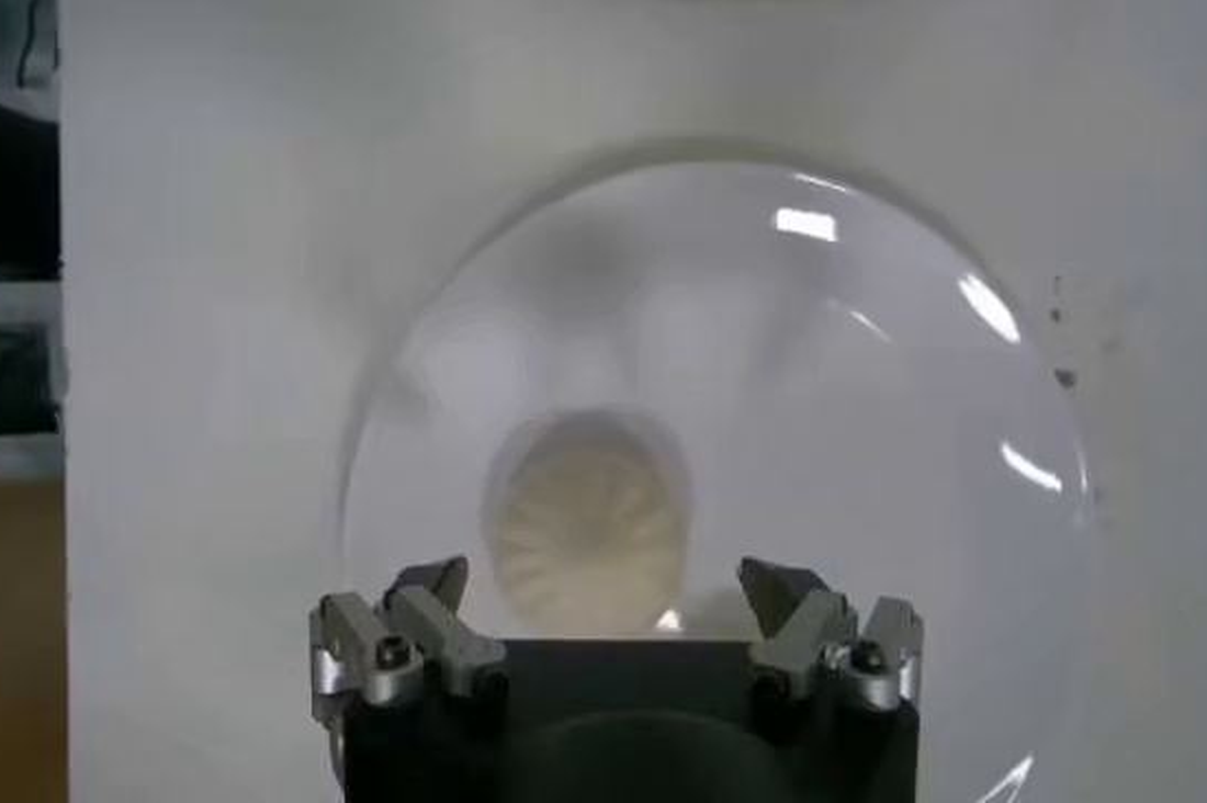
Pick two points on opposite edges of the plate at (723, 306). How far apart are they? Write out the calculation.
Actual span: about 32.0 cm
Edges: (418, 318), (1095, 569)
Span in the image = sqrt((1095 - 418)^2 + (569 - 318)^2) = 722 px
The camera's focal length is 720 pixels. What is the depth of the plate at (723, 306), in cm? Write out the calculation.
Depth = focal length * actual span / span in the image = 720 * 32.0 / 722 = 31.9 cm
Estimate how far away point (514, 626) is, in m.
0.30
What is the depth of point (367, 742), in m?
0.13
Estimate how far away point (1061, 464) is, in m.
0.32
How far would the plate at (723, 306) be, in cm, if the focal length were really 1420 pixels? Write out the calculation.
Depth = focal length * actual span / span in the image = 1420 * 32.0 / 722 = 62.9 cm
